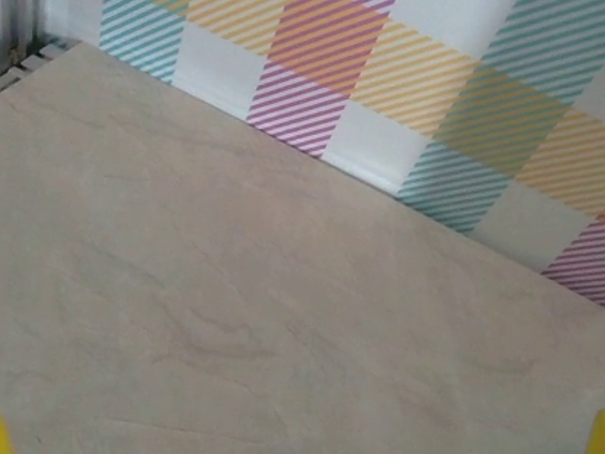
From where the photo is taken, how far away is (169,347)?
15.82 inches

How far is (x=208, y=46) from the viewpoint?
1.842 ft

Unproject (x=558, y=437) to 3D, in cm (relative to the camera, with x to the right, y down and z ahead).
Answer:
(20.6, 16.9, 46.4)

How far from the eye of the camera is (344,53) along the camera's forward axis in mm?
524

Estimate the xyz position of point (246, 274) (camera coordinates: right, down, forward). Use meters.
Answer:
(-0.045, 0.038, 0.468)

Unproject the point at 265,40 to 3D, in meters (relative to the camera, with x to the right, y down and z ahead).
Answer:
(-0.035, -0.176, 0.539)

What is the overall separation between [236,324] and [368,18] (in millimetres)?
283

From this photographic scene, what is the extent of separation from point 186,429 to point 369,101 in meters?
0.337

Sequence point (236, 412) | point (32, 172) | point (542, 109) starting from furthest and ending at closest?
1. point (542, 109)
2. point (32, 172)
3. point (236, 412)

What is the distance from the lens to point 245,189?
53.4 centimetres

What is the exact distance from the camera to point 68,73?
55.8 centimetres

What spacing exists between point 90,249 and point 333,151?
0.878 ft

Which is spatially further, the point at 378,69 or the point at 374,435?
the point at 378,69

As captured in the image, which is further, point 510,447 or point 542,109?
point 542,109

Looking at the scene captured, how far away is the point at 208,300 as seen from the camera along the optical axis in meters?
0.438

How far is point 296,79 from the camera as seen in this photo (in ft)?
1.822

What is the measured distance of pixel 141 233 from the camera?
45.9cm

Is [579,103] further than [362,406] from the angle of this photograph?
Yes

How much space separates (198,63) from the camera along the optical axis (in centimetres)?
57.7

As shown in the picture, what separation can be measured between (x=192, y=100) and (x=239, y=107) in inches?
1.97

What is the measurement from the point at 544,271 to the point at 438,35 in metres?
0.278

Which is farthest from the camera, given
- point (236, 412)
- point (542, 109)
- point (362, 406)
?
point (542, 109)

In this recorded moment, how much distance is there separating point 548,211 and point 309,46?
281 millimetres
